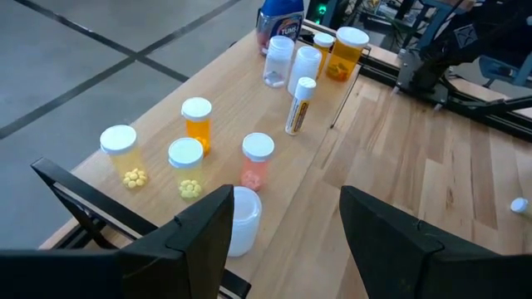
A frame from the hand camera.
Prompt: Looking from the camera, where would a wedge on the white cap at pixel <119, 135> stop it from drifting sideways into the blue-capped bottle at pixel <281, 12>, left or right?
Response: Right

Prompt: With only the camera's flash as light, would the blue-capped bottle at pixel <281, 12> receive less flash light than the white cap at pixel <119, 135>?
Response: Yes

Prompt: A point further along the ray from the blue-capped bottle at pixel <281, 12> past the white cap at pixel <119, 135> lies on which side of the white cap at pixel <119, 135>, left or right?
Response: Left

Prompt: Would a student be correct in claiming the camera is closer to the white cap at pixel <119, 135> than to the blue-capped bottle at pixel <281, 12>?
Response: Yes

